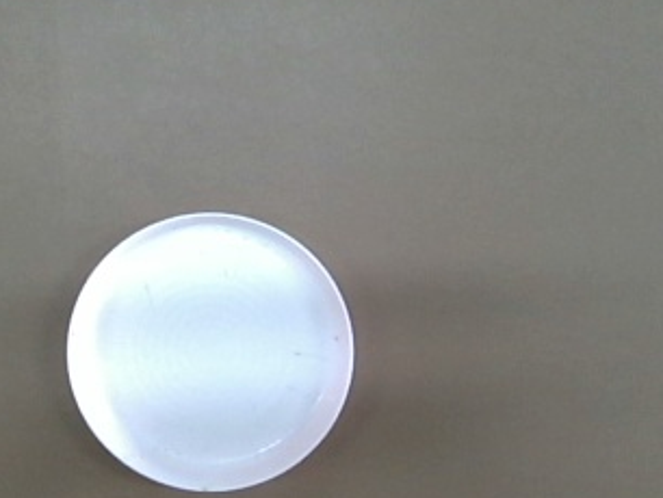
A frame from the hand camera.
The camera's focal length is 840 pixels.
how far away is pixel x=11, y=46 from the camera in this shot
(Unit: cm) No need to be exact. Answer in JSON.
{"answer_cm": 52}
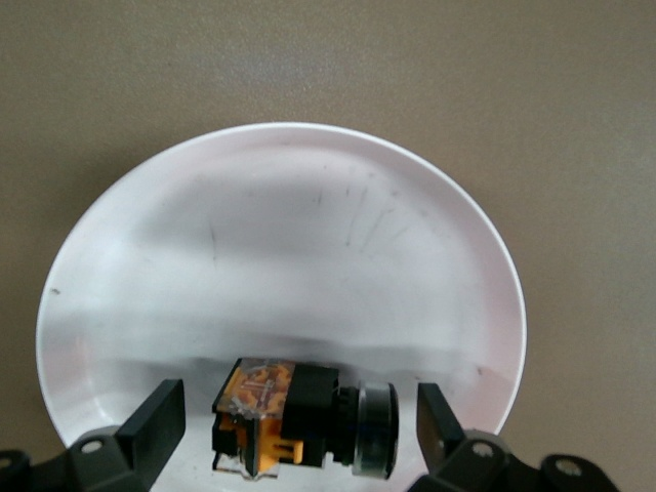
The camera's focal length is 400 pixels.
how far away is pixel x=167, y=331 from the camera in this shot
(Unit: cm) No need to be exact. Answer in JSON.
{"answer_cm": 16}
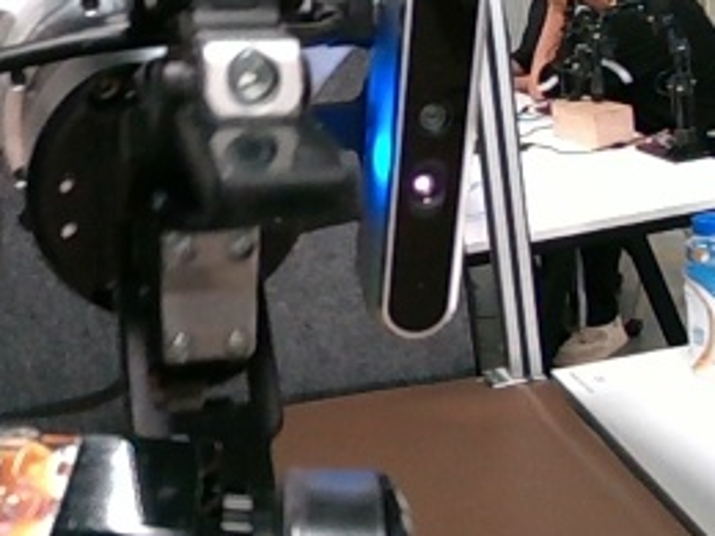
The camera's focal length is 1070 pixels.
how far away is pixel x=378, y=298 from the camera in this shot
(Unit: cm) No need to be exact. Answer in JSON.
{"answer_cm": 30}
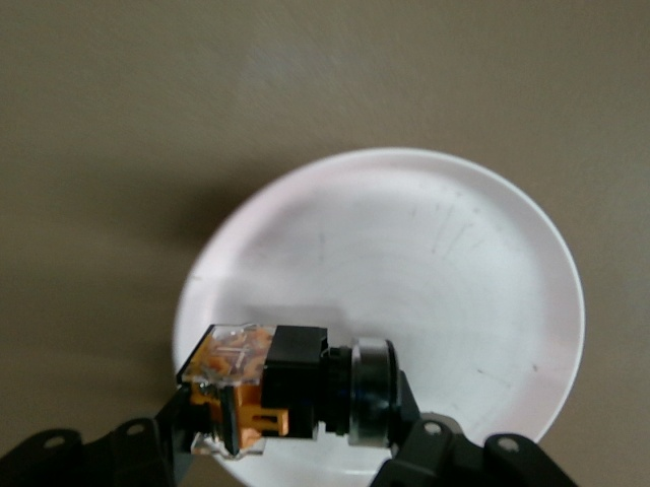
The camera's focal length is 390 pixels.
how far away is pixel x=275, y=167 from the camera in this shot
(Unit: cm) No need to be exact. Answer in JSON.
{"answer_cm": 17}
